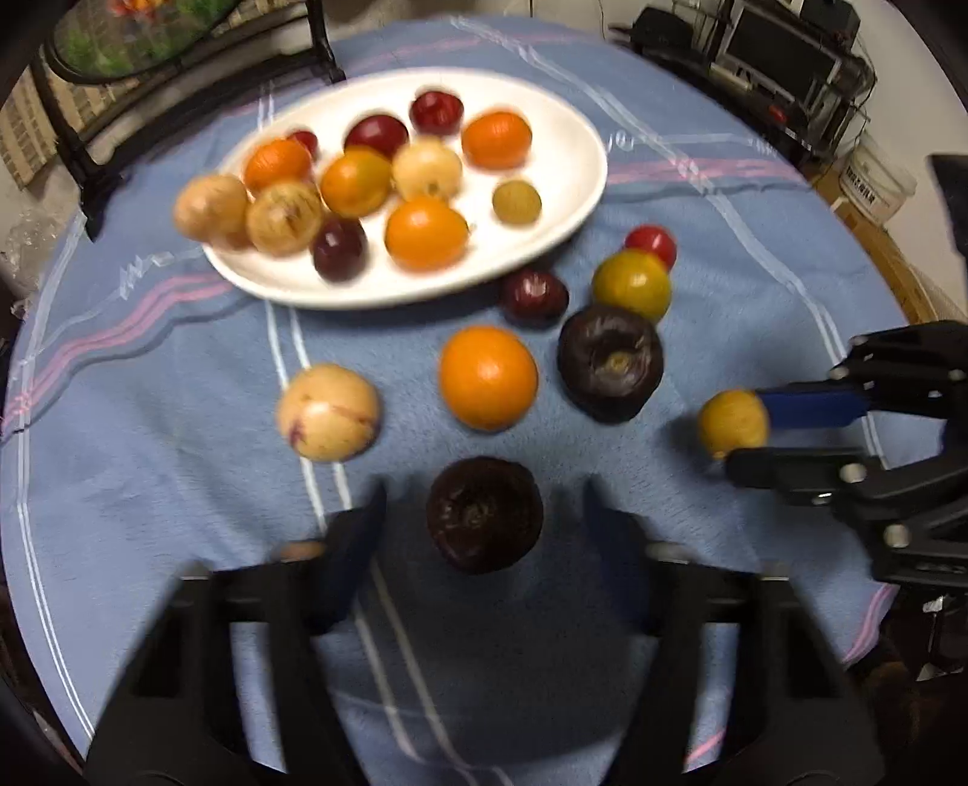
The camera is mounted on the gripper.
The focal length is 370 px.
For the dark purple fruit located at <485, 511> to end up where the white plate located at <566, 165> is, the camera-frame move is 53 mm right, 182 mm up and 88 mm forward.
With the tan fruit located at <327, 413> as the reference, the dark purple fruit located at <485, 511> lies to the right in the picture.
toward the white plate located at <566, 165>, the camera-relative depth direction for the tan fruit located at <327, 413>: farther
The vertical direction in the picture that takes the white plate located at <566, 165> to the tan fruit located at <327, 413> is down.
